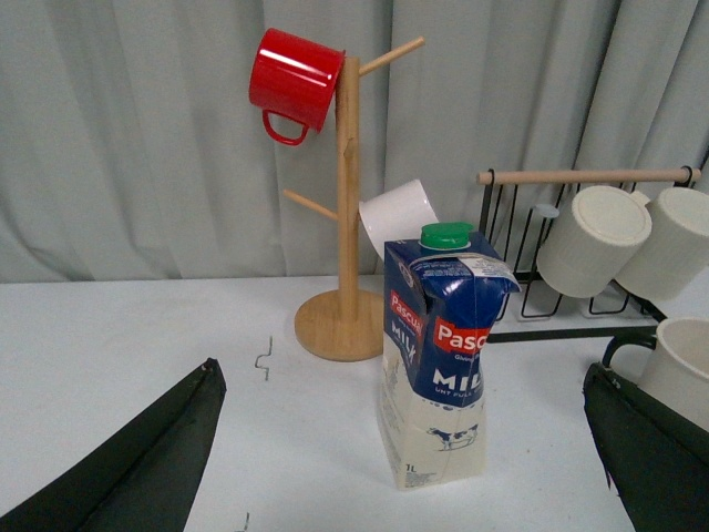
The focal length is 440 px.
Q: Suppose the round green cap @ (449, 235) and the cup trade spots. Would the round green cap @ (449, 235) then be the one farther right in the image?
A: no
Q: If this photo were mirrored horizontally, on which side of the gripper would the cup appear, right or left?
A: right
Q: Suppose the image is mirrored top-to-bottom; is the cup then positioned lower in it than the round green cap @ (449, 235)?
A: yes
